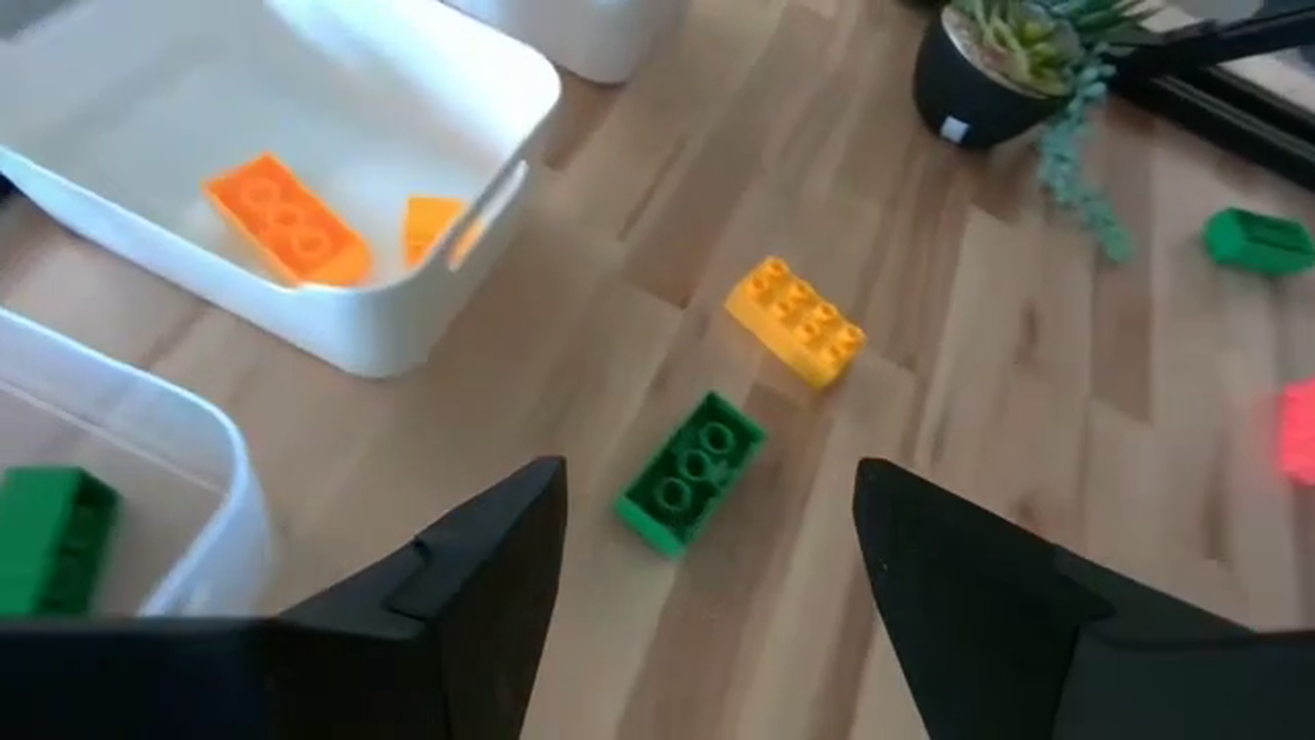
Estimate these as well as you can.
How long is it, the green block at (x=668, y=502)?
about 0.067 m

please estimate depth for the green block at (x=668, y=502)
about 0.268 m

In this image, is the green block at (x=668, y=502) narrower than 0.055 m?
yes

